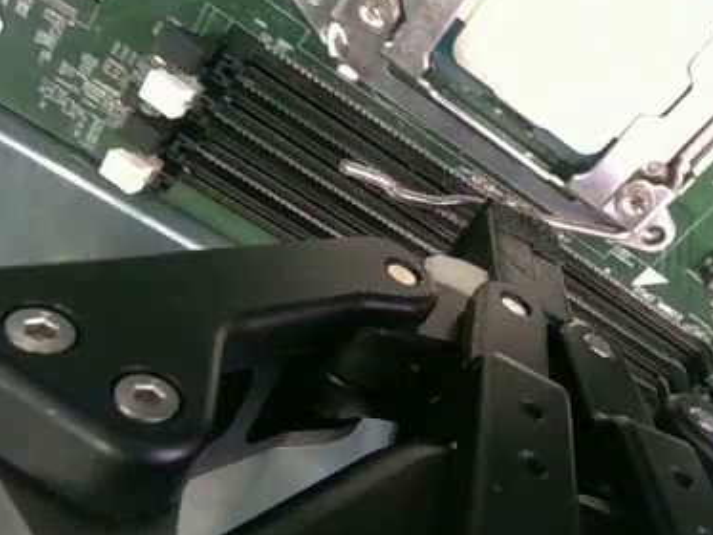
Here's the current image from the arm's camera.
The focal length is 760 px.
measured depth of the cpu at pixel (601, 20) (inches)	5.6
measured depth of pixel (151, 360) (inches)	3.1
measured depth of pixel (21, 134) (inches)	7.1
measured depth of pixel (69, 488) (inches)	2.8
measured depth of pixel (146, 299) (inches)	3.5
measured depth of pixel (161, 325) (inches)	3.3
